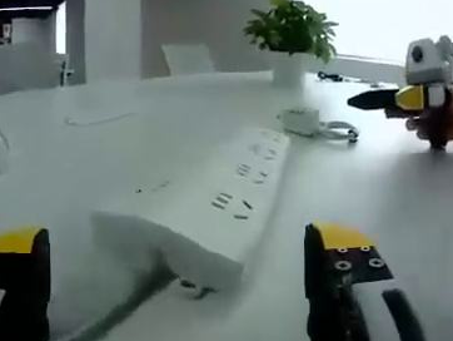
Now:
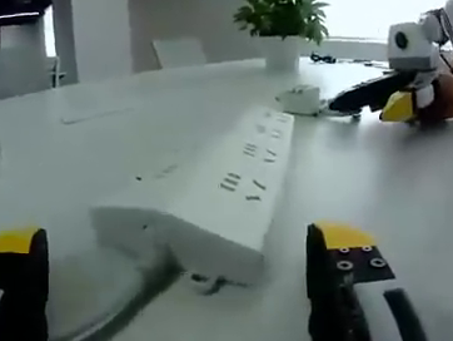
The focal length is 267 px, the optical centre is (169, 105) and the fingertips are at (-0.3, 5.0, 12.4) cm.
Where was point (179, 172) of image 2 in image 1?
[175, 187]
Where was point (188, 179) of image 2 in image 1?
[182, 195]
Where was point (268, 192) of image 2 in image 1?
[256, 212]
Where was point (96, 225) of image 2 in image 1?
[96, 228]
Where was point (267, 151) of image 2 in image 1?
[259, 172]
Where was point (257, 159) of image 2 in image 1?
[248, 180]
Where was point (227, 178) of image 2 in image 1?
[218, 197]
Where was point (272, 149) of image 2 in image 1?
[264, 171]
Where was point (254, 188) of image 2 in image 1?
[243, 208]
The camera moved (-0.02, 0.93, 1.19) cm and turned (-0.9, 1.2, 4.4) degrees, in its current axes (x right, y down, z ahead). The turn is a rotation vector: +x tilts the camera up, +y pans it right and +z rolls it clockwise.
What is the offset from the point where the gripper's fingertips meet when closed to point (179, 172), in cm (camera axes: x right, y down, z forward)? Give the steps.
Match in image 1: (175, 187)
Lens distortion: too large to triangulate
Depth by eye: about 14.4 cm
Right of the camera = (x - centre x) * depth / focal length = (179 - 169) * 14.4 / 267 = 0.5 cm
Down from the camera = (y - centre y) * depth / focal length = (172 - 105) * 14.4 / 267 = 3.6 cm
Offset = (right, down, depth) - fingertips = (0.5, 3.6, 14.4) - (-0.3, 5.0, 12.4) = (0.8, -1.4, 2.0) cm
Between the fingers? no
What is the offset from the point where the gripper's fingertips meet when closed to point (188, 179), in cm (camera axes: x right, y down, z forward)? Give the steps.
Match in image 1: (182, 195)
Lens distortion: too large to triangulate
Depth by eye: about 13.5 cm
Right of the camera: about 1.0 cm
Down from the camera: about 3.9 cm
Offset = (right, down, depth) - fingertips = (1.0, 3.9, 13.5) - (-0.3, 5.0, 12.4) = (1.3, -1.1, 1.1) cm
Between the fingers? maybe
